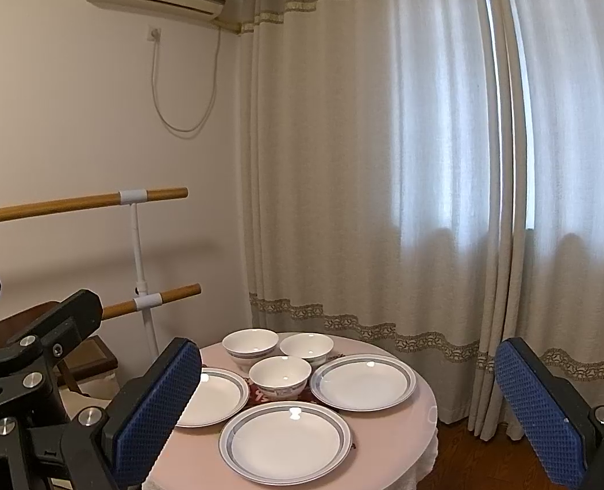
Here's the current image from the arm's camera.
**Question:** How far would I have to move to get from point (485, 482) to point (346, 271) in a straight line?
Options: 184 cm | 112 cm
**Answer:** 112 cm

**Question:** Distance of point (288, 73) from the lens?
Options: 174 cm | 288 cm
**Answer:** 174 cm

**Question:** In this picture, how far from the camera is point (252, 279)?
Options: 351 cm | 214 cm
**Answer:** 214 cm

**Question:** What's the distance between point (288, 73) and point (277, 61)?
Options: 16 cm | 10 cm
**Answer:** 16 cm

**Question:** Tell me how far into the scene point (277, 61) sits, measured from the camera.
Options: 353 cm | 182 cm | 683 cm
**Answer:** 182 cm

**Question:** From where the camera is, is point (346, 271) the more distant one compared to point (485, 482)?
Options: No | Yes
**Answer:** Yes

**Question:** Please estimate how far point (252, 279) lies from point (326, 368).
Options: 148 cm | 211 cm
**Answer:** 148 cm

**Question:** Is point (326, 368) further back in the scene than point (307, 6)?
Options: Yes | No
**Answer:** No

